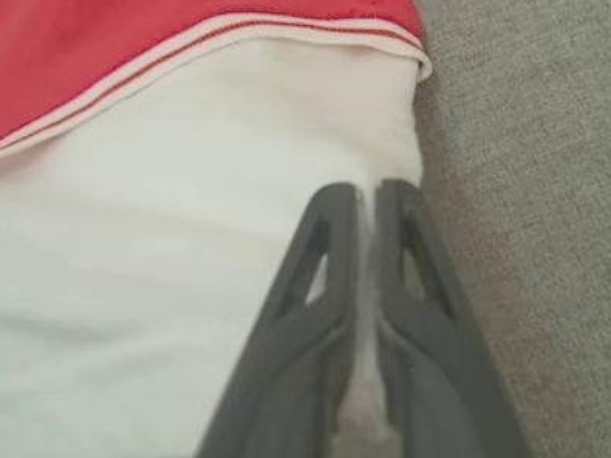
Work out how far the surface at [570, 82] is from the camera's viewpoint. (Unit: centimeters) A rough figure will do. Answer in a sentence.
Measured from the camera, the surface at [570, 82] is 18 centimeters away.
Camera-to-white sleeve at [129, 313] range (centimeters)? A rough figure will do. Answer in a sentence.
Seen from the camera, the white sleeve at [129, 313] lies at a depth of 16 centimeters.
So how far away from us is the surface at [167, 299] in this picture (centimeters)? A rough figure will do. Answer in a sentence.
The z-distance from the camera to the surface at [167, 299] is 16 centimeters.
What's the z-distance of the surface at [540, 324] from the camera (centimeters)? A rough figure will do. Answer in a sentence.
Looking through the camera, the surface at [540, 324] is about 16 centimeters away.
Am I right that the surface at [20, 96] is closer to the camera than the surface at [325, 92], or not? (yes/no)
no
Estimate how far the surface at [540, 324] lies from the white sleeve at [129, 313] in the physical scene. (Unit: centimeters) A rough figure will do. Answer in a sentence.
The segment joining the white sleeve at [129, 313] and the surface at [540, 324] has a length of 9 centimeters.
How far does the camera sit from the surface at [560, 384] (centimeters)? A rough figure will do. Answer in a sentence.
Measured from the camera, the surface at [560, 384] is 16 centimeters away.
